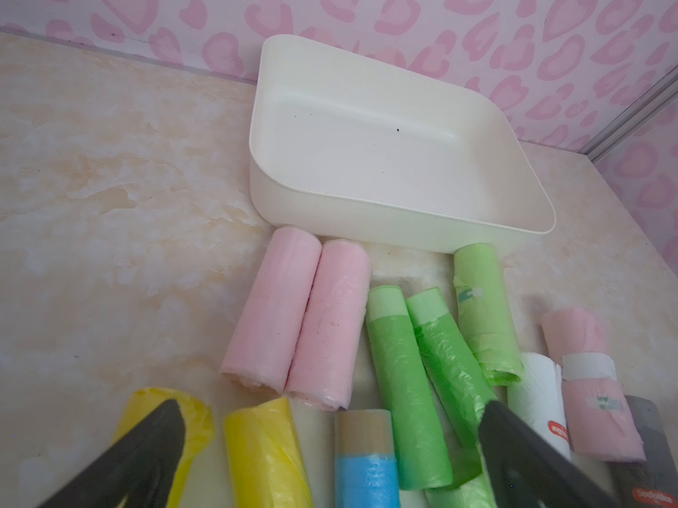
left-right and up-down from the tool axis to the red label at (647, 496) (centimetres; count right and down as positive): (27, 20)
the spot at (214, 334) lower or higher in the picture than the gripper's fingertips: higher
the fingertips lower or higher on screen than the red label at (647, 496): higher
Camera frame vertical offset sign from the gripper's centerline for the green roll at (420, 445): down
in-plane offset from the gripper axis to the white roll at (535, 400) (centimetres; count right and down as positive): (18, 15)
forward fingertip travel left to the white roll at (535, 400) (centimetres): 12
